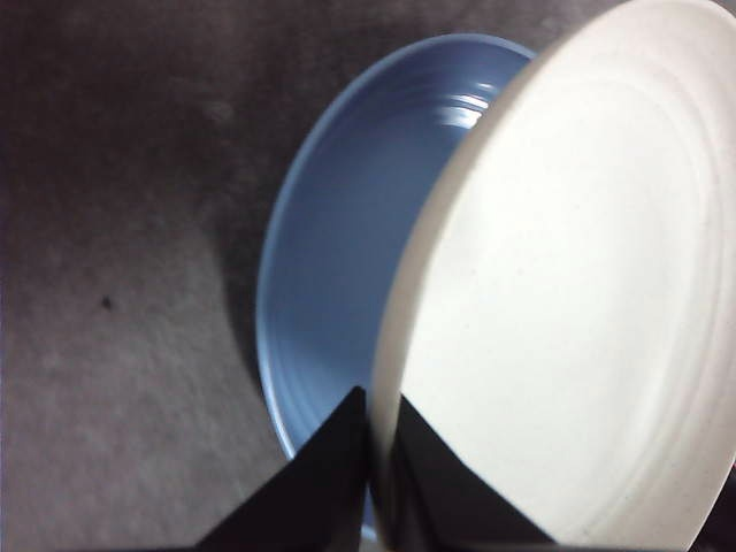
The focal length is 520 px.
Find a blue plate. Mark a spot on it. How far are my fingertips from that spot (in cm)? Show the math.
Where the fingertips would meet: pixel (380, 402), depth ≈ 12.3 cm
Blue plate: pixel (345, 242), depth ≈ 19.8 cm
Forward = object depth - fingertip depth = 19.8 - 12.3 = 7.5 cm
Right of the fingertips ≈ -1.3 cm
Down from the fingertips ≈ -4.3 cm
Straight-line distance = √(forward² + right² + down²) = √(7.5² + (-1.3)² + (-4.3)²) = 8.7 cm
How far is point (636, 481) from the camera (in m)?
0.20
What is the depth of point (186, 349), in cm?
17.6
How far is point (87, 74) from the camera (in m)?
0.15
